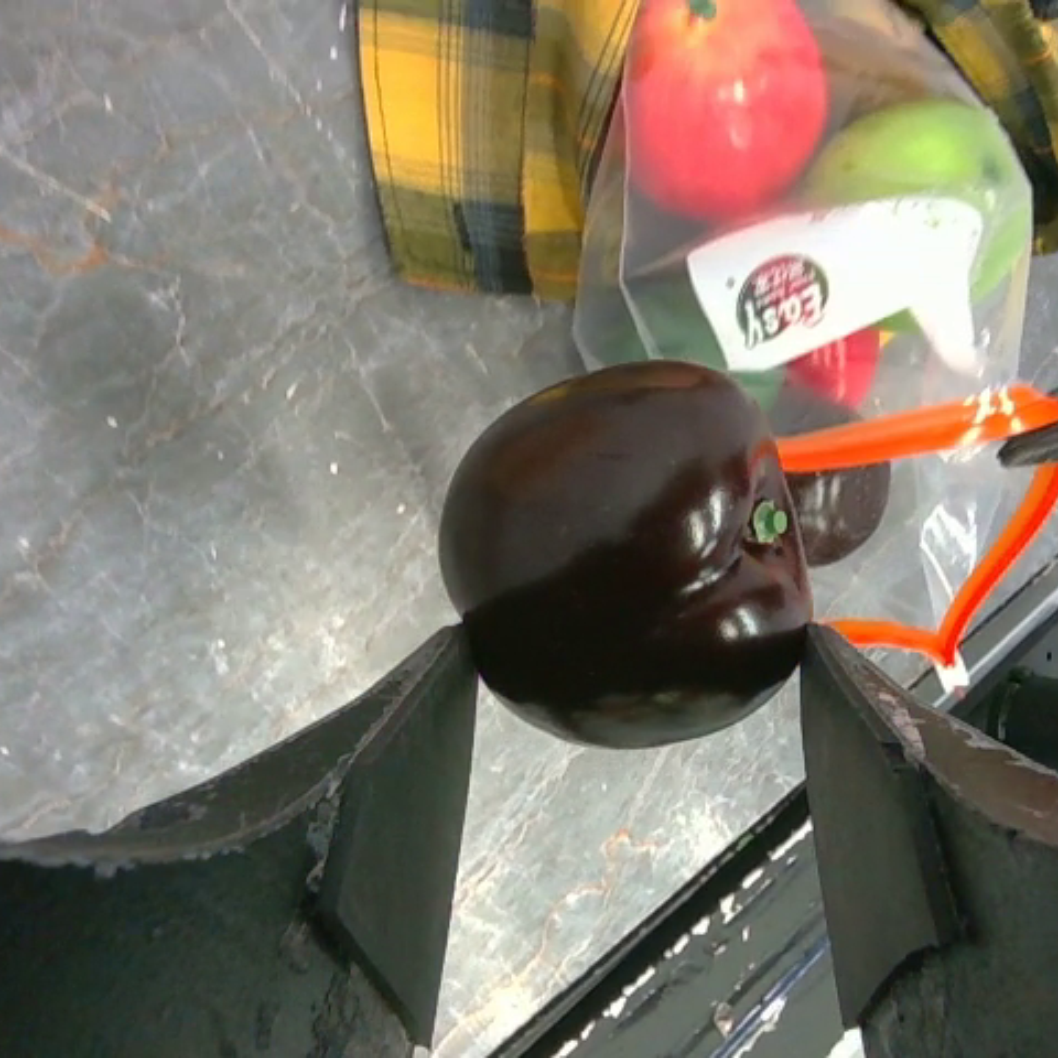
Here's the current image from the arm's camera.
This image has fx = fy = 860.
Prompt: the glossy dark brown fruit at <624, 574>, width
Response: ~2.2 in

Prompt: Roughly how far is the yellow-and-black plaid shirt at <488, 93> from the green fruit at <948, 148> in the actual scene?
Response: ~6.2 in

